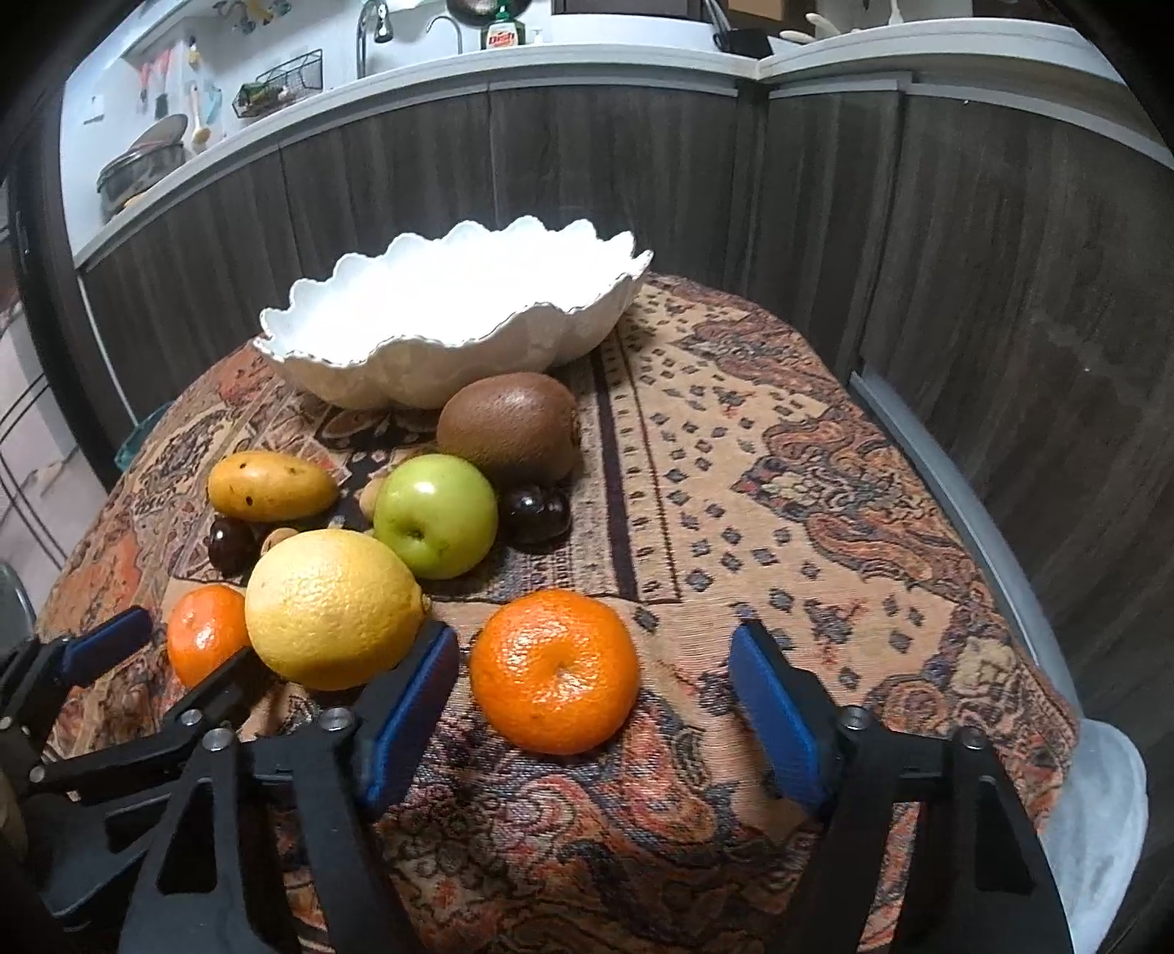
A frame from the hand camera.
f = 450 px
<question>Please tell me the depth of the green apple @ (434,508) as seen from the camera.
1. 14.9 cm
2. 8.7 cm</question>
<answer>1.</answer>
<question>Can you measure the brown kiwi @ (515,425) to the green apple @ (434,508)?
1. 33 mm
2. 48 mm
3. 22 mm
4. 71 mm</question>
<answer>2.</answer>
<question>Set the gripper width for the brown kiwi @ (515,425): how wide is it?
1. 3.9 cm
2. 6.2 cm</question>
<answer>2.</answer>
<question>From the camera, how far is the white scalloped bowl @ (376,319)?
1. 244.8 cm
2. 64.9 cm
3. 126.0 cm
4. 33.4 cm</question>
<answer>4.</answer>
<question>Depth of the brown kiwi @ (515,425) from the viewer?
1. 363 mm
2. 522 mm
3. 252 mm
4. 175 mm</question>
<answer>4.</answer>
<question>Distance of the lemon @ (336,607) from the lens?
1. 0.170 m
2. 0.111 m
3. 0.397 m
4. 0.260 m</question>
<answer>2.</answer>
